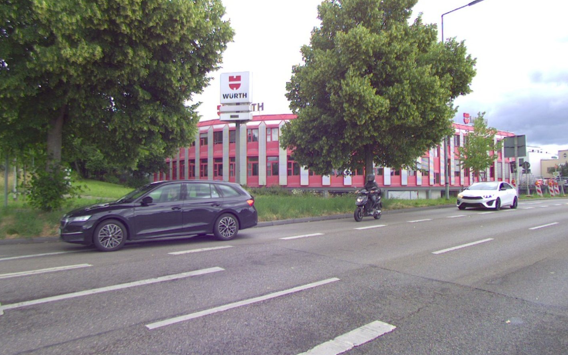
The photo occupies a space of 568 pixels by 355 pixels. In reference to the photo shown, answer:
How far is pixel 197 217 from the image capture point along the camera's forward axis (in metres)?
9.03

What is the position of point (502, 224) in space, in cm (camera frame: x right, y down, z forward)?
(674, 139, 1287)

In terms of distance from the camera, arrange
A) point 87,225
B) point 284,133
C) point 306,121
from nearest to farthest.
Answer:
1. point 87,225
2. point 306,121
3. point 284,133

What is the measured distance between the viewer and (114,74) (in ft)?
29.5

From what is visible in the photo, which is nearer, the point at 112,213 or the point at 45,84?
the point at 112,213

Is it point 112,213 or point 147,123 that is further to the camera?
point 147,123

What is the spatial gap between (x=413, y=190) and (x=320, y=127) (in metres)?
26.1

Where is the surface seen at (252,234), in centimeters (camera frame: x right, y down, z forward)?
(-82, 143, 1031)

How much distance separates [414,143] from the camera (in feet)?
71.3

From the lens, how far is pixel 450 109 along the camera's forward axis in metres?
22.1

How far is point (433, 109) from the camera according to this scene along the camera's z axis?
17985mm

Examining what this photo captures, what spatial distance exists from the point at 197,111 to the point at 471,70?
13.3m

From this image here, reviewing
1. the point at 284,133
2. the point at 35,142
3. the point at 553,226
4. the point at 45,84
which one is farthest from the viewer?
the point at 284,133

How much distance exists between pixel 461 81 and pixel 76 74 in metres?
17.2

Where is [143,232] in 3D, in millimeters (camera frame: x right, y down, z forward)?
(-2999, 1139, 8317)

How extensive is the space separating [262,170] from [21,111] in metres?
29.4

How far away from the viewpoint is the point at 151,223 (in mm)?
8421

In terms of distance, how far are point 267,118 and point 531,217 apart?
92.6 ft

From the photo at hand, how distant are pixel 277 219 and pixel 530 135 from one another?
2982 cm

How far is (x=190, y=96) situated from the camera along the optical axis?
502 inches

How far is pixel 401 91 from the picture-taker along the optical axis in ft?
57.7

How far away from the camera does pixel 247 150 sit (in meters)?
40.8

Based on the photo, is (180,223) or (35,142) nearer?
(180,223)
